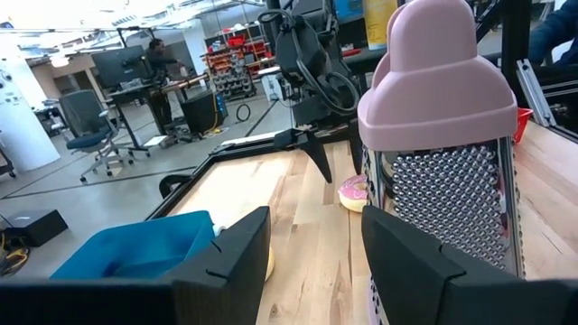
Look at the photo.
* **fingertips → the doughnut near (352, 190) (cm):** 34
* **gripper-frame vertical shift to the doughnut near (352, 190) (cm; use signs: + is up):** -13
